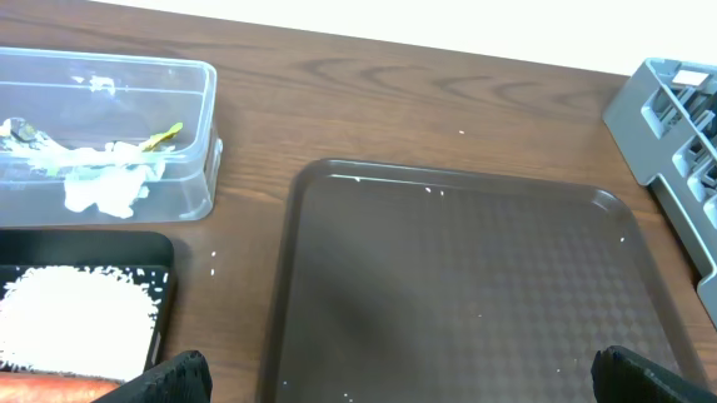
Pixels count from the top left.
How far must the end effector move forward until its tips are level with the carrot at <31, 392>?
Roughly 131 mm.
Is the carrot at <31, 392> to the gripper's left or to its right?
Left.
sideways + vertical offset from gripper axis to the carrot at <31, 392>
Left by 260 mm, down by 157 mm.
